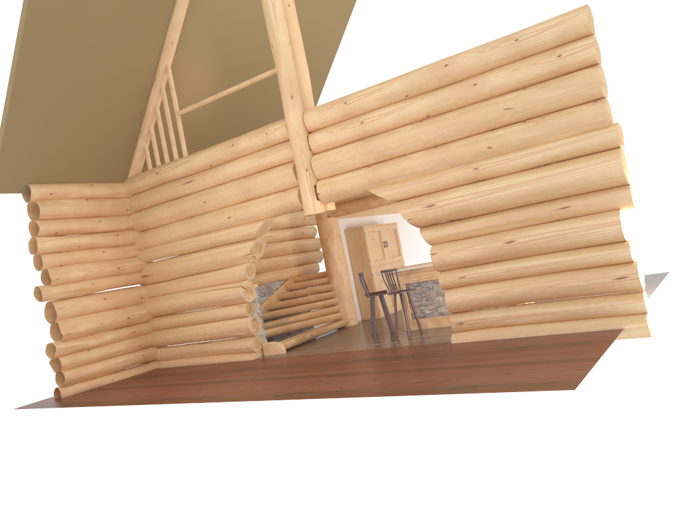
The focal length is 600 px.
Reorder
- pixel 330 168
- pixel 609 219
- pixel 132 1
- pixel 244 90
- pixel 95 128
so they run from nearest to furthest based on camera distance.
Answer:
1. pixel 609 219
2. pixel 330 168
3. pixel 132 1
4. pixel 95 128
5. pixel 244 90

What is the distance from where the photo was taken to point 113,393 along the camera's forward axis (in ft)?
37.4

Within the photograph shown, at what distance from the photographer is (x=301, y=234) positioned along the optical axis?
53.1 feet

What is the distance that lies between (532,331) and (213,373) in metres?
5.99

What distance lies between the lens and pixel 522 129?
8.86 metres

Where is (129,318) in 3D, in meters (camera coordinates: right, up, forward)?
(-4.90, -1.30, 13.52)

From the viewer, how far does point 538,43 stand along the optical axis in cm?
867

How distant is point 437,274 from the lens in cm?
1171

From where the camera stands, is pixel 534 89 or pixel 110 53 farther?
pixel 110 53

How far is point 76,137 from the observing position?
12471mm

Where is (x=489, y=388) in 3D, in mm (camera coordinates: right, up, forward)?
(1541, -1393, 6554)

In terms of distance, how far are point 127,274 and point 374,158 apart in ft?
22.5

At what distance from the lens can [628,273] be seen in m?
8.25

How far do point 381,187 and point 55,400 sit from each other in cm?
776

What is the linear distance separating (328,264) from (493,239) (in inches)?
253

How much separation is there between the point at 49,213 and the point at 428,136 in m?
7.96

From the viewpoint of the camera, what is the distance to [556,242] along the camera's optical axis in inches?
345

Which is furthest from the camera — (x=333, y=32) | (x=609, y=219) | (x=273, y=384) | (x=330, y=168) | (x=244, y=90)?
(x=333, y=32)

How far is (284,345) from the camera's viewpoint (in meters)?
12.5

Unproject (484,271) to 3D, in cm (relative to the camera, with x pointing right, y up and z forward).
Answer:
(215, -16, 941)

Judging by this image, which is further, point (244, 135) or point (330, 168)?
point (244, 135)

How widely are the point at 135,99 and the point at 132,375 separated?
20.0ft

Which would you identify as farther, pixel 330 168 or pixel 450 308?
pixel 330 168
